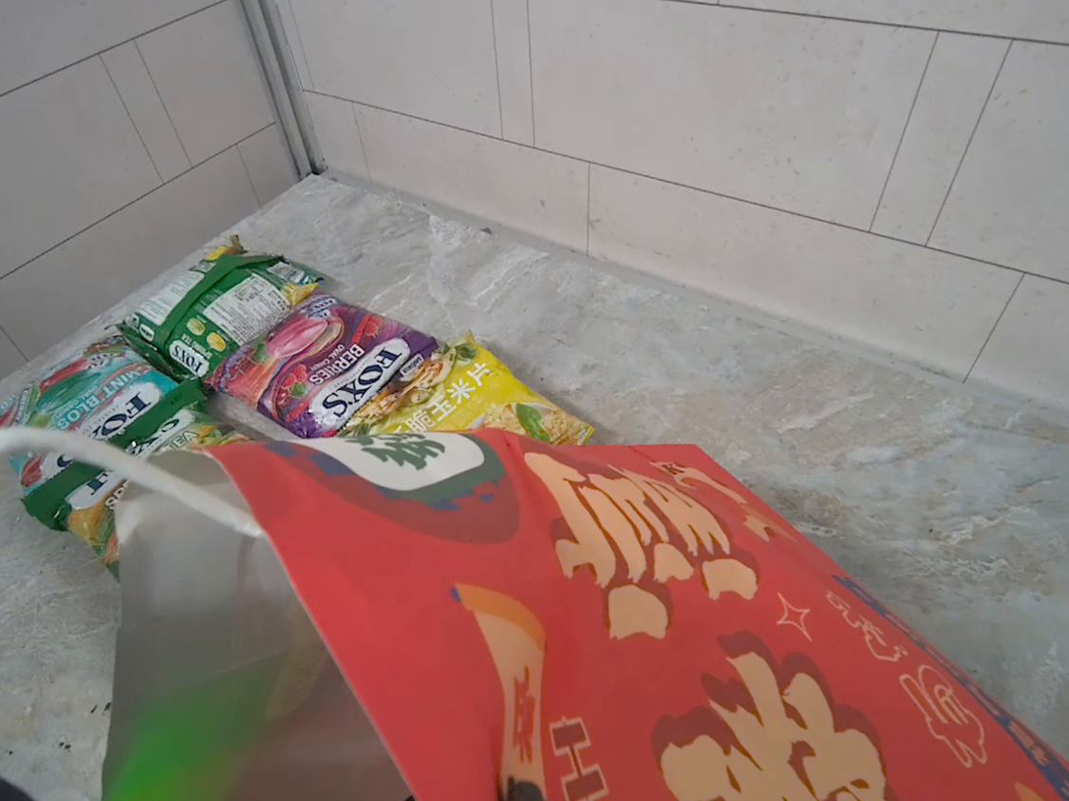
Two claims: the yellow snack packet at 465,393 is to the left of the green packet at 230,298, or the yellow snack packet at 465,393 is to the right of the green packet at 230,298, from the camera's view. Which direction appears in the true claim: left or right?
right
If the green packet at 230,298 were packed so it is in the same image column as the yellow snack packet at 465,393, would that mean pushing it left?
no
